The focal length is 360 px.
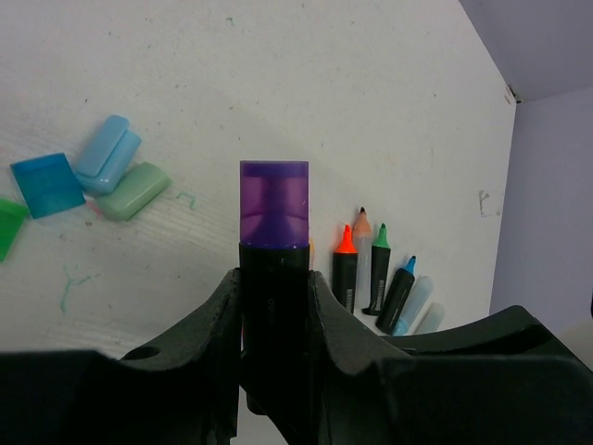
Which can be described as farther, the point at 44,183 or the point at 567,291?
the point at 567,291

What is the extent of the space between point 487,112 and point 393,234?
0.352 m

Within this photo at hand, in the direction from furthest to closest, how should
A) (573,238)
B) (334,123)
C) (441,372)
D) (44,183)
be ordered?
(573,238), (334,123), (44,183), (441,372)

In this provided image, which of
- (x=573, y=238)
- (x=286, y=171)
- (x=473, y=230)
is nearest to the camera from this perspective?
(x=286, y=171)

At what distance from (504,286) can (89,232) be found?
66.3 cm

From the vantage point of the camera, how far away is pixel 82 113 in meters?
0.213

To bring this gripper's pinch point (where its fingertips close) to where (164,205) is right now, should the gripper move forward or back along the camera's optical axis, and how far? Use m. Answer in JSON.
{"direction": "forward", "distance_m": 0.097}

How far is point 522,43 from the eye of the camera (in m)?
0.623

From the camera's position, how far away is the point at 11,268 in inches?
7.48

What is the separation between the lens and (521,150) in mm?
721

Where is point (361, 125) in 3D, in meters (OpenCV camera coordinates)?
(0.064, -0.107, 0.387)

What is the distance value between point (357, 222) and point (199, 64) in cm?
20.7

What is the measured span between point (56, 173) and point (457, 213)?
496 millimetres

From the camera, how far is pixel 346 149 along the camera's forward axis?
1.215 ft

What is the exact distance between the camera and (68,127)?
20.8 cm

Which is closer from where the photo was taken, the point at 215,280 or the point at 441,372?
the point at 441,372

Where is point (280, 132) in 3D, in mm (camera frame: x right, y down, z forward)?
(-19, -81, 313)

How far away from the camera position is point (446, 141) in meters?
0.513

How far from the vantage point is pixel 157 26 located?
244 millimetres

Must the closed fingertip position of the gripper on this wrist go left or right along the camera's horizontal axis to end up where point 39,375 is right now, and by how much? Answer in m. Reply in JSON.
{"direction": "left", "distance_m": 0.016}

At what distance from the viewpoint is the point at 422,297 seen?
0.441 m

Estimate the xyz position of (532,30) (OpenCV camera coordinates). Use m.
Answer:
(0.384, -0.326, 0.596)

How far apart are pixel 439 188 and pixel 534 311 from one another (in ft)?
0.979

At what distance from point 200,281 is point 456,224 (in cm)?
40.4

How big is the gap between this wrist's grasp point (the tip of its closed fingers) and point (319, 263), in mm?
195

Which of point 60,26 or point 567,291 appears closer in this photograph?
point 60,26

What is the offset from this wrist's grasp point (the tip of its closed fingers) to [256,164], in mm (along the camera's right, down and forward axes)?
(-8, -46, -18)
